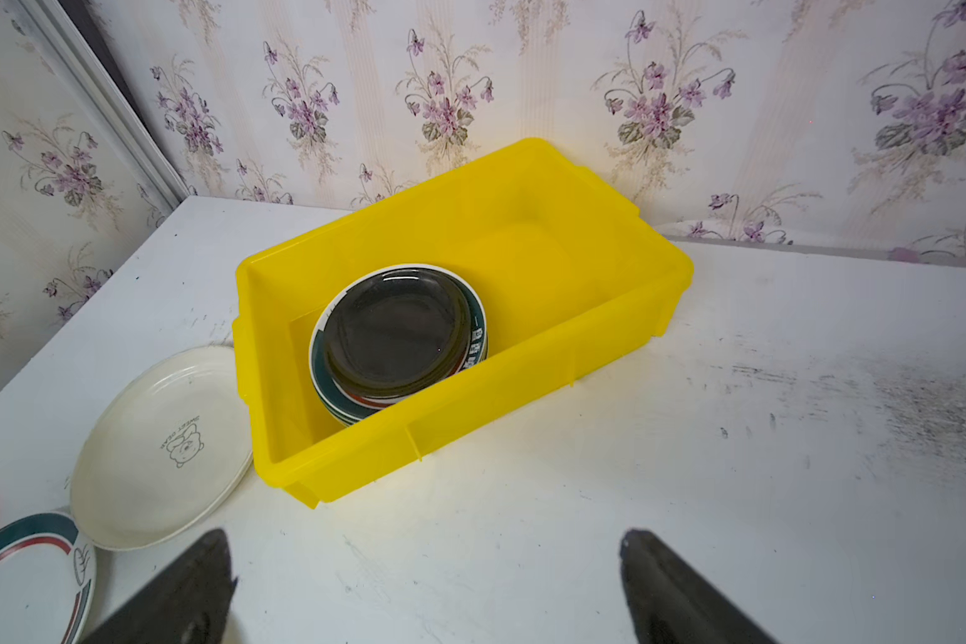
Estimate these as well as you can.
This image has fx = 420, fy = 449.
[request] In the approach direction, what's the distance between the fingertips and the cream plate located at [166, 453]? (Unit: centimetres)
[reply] 26.9 centimetres
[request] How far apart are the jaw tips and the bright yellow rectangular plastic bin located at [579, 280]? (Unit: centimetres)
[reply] 41.3 centimetres
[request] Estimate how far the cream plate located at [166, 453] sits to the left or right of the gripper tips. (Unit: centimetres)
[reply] left 26.2 centimetres
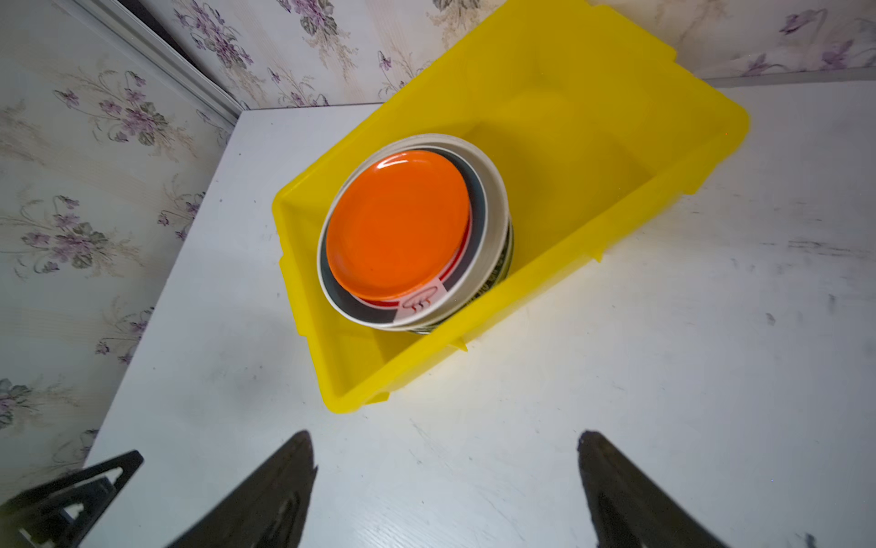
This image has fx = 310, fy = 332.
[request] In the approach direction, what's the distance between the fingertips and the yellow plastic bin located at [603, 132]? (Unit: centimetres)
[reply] 29.5 centimetres
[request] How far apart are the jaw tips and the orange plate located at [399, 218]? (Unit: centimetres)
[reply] 23.3 centimetres
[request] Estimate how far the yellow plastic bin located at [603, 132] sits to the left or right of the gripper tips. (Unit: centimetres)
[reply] right 17.6 centimetres
